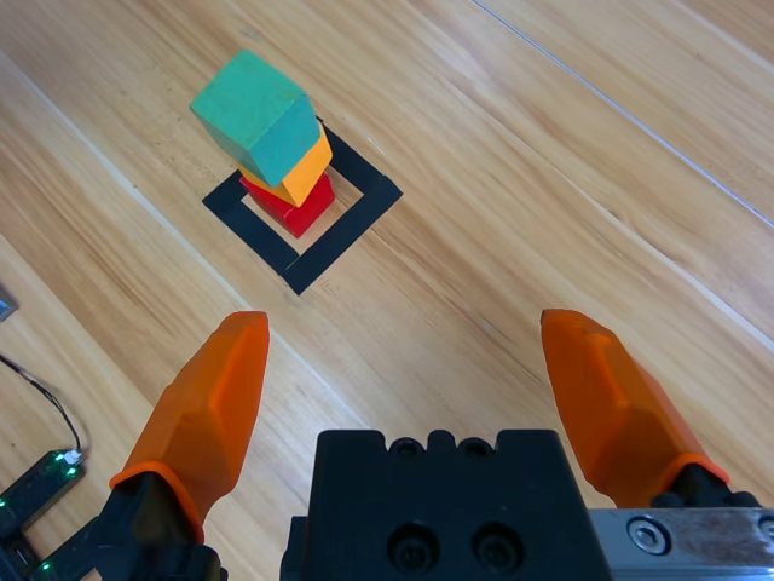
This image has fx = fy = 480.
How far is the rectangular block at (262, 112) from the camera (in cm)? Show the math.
Actual size ~ 4.7 cm
Edge pixels: (228, 152), (291, 80)
Size in pixels = sqrt((291 - 228)**2 + (152 - 80)**2) = 96 px
Distance = focal length * actual size / size in pixels = 480 * 4.7 / 96 = 23.5 cm
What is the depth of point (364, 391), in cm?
30.8
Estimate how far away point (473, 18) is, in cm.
36.1
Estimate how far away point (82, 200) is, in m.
0.344
